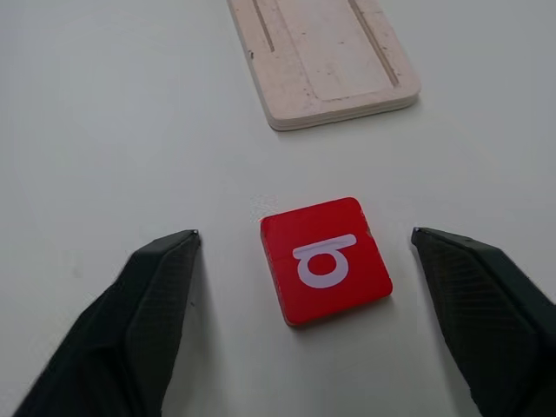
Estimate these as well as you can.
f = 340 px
Question: what is distance between the point at 304,245 and the point at 310,30
I need it in inches.
Answer: 3.9 inches

Question: Okay, the point at 357,15 versus the point at 304,245: which one's closer to the camera?
Answer: The point at 304,245

Question: What's the depth of the point at 302,385 in this frame (inches)?
Answer: 3.7 inches

Question: I want to know how far the point at 197,332 is from the camera. I need it in inches.
Answer: 3.8 inches

Question: Find the distance between the point at 229,102 and the camera. I need it in inches.
Answer: 5.4 inches

Question: depth of the point at 378,17
I need it in inches.
Answer: 5.8 inches

